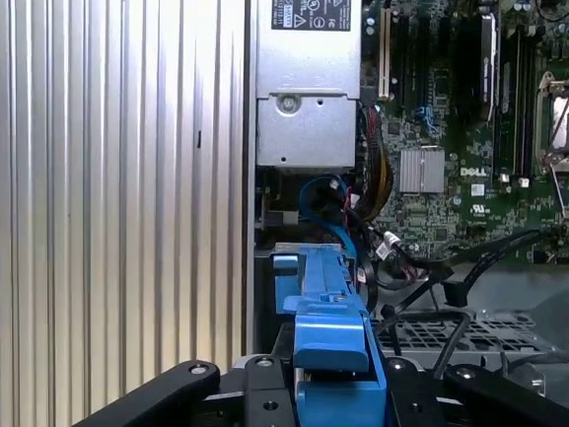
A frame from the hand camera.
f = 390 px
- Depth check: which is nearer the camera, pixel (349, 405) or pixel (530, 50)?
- Pixel (349, 405)
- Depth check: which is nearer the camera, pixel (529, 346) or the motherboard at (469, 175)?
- Pixel (529, 346)
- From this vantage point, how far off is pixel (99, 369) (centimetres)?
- 42.3 centimeters
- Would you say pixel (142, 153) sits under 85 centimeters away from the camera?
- Yes
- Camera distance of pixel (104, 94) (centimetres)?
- 41.8 centimeters
